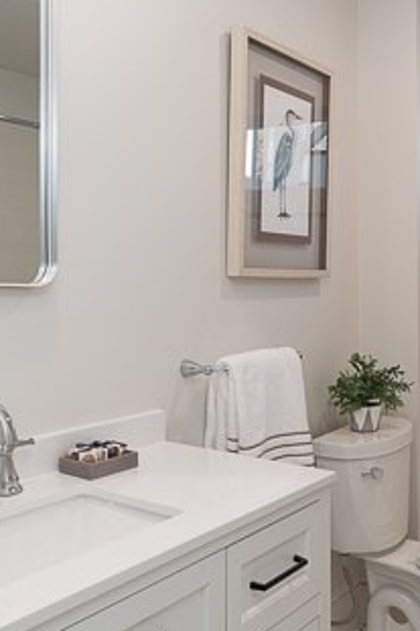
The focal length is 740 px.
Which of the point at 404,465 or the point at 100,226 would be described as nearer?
the point at 100,226

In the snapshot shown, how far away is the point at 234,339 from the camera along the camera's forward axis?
2.10 m

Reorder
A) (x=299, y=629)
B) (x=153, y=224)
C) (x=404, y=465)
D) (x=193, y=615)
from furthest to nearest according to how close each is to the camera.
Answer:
(x=404, y=465), (x=153, y=224), (x=299, y=629), (x=193, y=615)

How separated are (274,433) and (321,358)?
22.3 inches

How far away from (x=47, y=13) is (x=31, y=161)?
311 millimetres

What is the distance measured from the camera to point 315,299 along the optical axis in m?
2.50

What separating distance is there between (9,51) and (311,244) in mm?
1246

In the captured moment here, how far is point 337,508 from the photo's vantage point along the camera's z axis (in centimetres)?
233

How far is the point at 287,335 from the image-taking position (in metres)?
2.34

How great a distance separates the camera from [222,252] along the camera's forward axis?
2.04m

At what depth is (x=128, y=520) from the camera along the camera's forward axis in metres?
1.36

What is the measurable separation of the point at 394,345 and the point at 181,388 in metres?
1.07

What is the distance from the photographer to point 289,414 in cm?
208

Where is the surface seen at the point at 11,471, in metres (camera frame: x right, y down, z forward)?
(-0.37, 0.29, 1.37)

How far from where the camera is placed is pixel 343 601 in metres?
2.73

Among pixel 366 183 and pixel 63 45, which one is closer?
pixel 63 45

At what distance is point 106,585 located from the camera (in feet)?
3.24

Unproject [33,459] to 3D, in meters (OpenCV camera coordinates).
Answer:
(-0.36, 0.29, 1.49)

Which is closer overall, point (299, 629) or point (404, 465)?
point (299, 629)

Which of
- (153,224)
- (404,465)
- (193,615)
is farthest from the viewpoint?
(404,465)

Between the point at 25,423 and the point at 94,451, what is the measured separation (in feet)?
0.50

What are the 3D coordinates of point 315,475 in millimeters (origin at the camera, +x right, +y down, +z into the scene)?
(210, 320, 1516)

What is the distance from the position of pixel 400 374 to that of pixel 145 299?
118 centimetres
